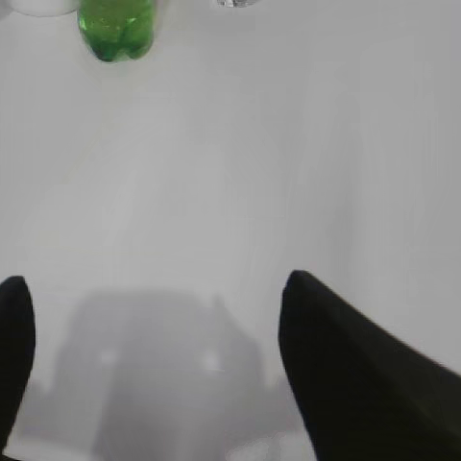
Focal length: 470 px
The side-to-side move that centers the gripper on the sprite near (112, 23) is 3 cm to the left.
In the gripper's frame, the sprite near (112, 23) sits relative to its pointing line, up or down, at 6 cm up.
